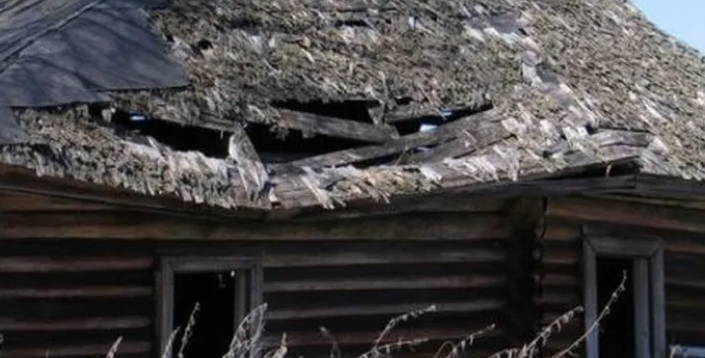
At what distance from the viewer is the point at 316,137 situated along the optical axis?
1000 centimetres

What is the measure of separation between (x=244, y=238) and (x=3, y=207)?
63.4 inches

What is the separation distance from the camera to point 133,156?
8.34 m

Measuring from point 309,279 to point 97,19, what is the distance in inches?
89.5

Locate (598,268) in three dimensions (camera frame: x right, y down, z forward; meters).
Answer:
(2.02, 0.73, 12.36)

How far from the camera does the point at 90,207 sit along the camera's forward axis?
8.69 meters

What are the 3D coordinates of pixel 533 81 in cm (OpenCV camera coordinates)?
(134, -72, 1114)

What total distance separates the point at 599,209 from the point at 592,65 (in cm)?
138

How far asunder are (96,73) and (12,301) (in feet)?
5.00

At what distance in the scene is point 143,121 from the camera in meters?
9.46

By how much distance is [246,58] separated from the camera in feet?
33.0

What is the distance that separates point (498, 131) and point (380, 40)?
4.68ft

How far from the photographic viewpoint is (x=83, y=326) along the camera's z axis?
8754 millimetres

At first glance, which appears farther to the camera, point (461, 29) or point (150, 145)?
point (461, 29)

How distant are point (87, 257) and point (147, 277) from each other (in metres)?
0.43

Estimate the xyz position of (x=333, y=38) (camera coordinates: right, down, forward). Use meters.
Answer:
(-0.14, -1.03, 10.99)

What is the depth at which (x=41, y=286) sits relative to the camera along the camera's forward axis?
339 inches

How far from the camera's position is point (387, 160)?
9.67 metres

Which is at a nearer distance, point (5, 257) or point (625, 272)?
point (5, 257)

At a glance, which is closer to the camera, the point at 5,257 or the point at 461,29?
the point at 5,257

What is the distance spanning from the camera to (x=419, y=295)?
10.2 m
